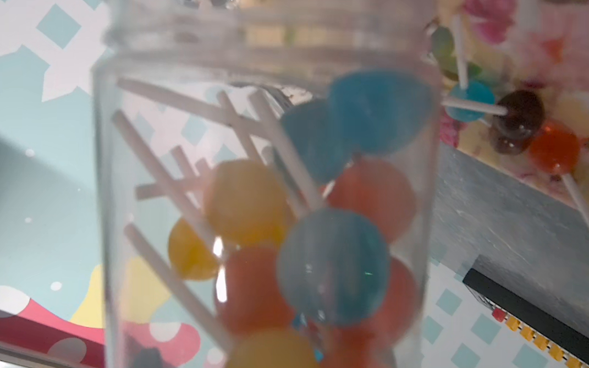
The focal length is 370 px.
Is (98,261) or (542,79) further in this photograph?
(98,261)

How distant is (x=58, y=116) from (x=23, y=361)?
275mm

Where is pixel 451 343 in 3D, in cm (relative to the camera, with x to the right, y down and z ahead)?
(23.4, 22.4, 60.1)

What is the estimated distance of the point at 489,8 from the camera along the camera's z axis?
10.7 centimetres

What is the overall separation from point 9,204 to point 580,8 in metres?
0.486

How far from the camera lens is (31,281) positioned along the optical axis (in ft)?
1.396

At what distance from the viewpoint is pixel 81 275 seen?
45.5cm

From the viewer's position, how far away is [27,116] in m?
0.363

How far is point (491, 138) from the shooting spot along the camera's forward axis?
15.0 centimetres

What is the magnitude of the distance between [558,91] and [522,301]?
1.145 ft

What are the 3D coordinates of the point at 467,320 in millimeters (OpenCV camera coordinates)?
(259, 192, 602)

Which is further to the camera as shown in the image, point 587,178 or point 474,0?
point 587,178

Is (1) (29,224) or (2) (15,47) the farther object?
(1) (29,224)

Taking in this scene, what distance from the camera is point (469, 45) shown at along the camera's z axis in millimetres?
126

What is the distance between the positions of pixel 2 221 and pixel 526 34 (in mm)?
486

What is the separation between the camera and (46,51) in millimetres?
351

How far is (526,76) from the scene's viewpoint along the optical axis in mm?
122

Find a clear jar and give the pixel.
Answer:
[264,181]
